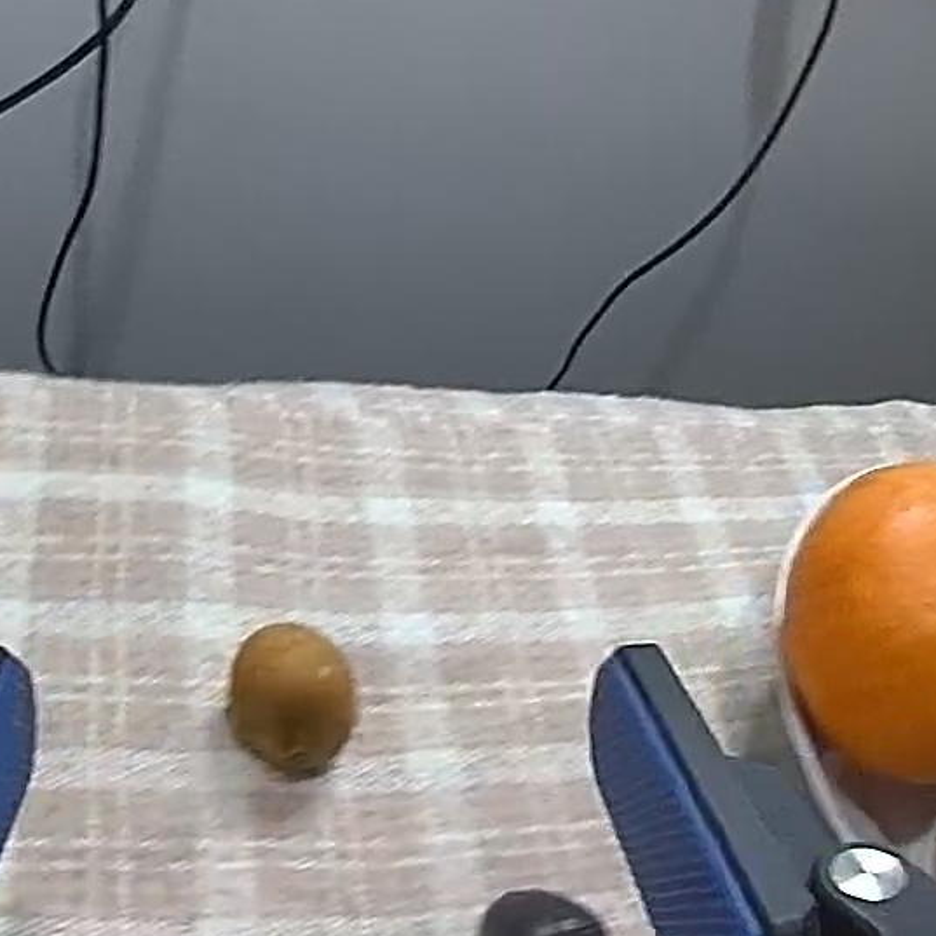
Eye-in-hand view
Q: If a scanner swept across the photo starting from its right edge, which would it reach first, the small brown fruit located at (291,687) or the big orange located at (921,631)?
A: the big orange
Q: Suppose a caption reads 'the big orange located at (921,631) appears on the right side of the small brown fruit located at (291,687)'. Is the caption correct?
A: yes
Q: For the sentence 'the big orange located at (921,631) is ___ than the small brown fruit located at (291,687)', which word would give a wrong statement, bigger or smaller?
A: smaller
